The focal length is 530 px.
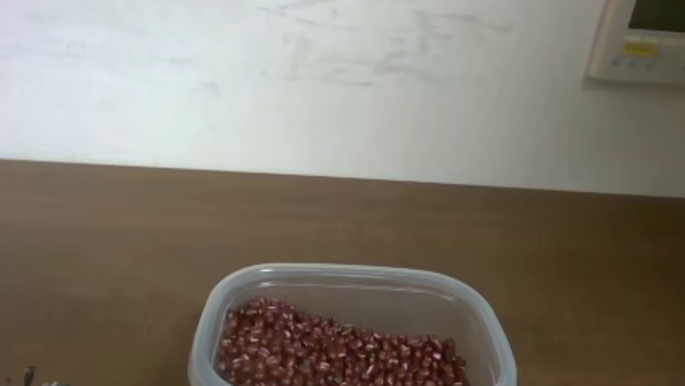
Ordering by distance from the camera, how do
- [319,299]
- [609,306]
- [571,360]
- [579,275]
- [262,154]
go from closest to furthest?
[319,299] < [571,360] < [609,306] < [579,275] < [262,154]

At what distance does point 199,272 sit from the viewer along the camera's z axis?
43.7cm

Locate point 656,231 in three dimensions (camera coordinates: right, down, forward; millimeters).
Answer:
(351, 44, 581)

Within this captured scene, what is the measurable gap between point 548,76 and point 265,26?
0.320 metres

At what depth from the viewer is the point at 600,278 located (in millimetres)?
482

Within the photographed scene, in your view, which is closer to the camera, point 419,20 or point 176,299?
point 176,299

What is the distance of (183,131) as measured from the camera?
615 mm

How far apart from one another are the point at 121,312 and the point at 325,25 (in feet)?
1.176

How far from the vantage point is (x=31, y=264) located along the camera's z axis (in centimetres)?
42.8

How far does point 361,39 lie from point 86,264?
356 mm

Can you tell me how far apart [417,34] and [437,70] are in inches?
1.77

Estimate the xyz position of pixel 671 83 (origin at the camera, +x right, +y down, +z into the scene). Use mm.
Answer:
(377, -126, 605)

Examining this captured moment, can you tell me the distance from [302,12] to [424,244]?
0.275 m

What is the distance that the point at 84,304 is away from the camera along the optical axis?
15.23 inches

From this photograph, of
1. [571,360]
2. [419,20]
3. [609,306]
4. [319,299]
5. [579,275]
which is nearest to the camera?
[319,299]

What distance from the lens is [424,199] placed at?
606mm

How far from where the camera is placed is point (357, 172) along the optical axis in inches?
25.38

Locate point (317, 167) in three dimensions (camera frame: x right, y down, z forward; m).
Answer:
(-0.030, -0.031, 0.640)

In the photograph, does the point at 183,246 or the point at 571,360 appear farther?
the point at 183,246

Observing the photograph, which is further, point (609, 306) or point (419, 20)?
point (419, 20)

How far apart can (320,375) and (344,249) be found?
0.228 meters

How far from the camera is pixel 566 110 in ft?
2.032

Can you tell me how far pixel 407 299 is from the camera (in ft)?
1.068
